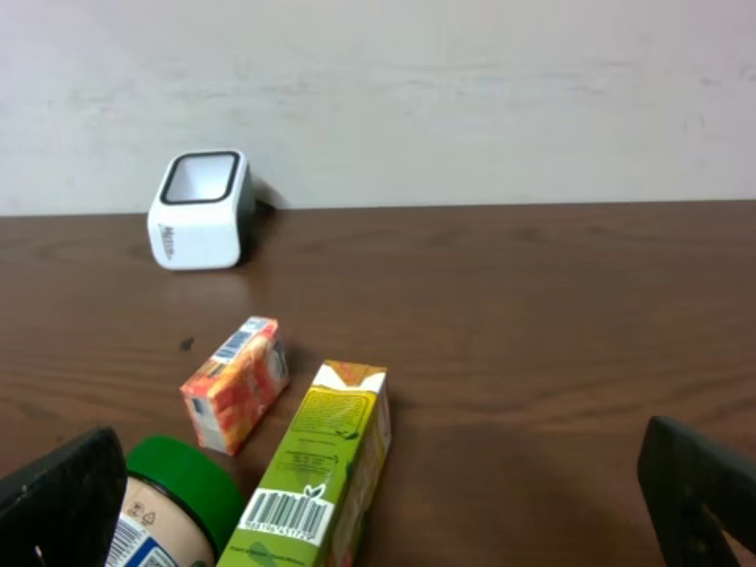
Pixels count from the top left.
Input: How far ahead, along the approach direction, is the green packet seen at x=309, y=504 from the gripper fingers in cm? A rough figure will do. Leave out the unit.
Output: 8
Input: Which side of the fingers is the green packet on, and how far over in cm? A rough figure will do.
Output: 3 left
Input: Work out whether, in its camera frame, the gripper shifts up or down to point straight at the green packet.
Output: down
